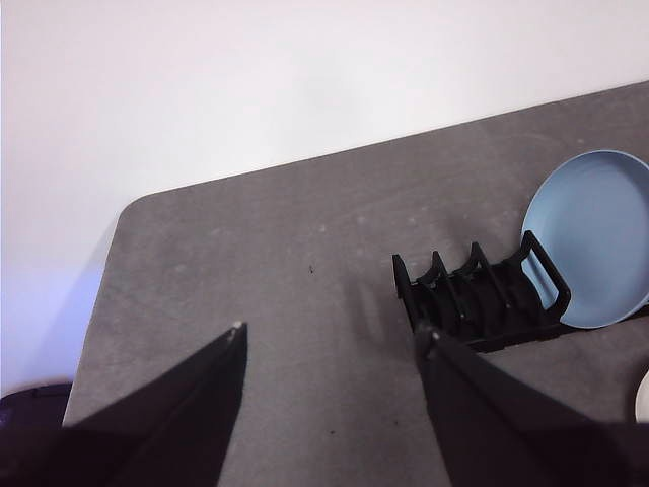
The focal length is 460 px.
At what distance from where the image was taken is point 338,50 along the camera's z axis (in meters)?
0.758

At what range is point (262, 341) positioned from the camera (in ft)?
2.039

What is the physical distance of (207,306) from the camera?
0.678 m

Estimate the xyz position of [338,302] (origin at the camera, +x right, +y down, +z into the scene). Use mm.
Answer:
(8, 82, 645)

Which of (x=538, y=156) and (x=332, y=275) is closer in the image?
(x=332, y=275)

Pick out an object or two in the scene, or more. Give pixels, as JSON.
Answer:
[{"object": "rack", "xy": [466, 299]}]

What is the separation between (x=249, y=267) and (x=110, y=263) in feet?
0.826

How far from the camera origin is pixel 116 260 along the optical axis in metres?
0.782

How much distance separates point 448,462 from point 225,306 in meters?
0.595

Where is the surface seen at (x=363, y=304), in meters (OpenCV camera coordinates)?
(0.043, 0.084, 0.635)

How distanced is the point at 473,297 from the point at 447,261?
8.8 cm

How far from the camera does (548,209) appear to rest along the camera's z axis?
587 mm

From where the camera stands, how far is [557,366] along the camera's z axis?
0.531 meters

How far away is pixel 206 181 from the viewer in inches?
35.37

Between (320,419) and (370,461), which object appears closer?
(370,461)

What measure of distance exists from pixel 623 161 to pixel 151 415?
555mm

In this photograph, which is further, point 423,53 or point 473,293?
point 423,53

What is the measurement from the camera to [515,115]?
86.9 centimetres
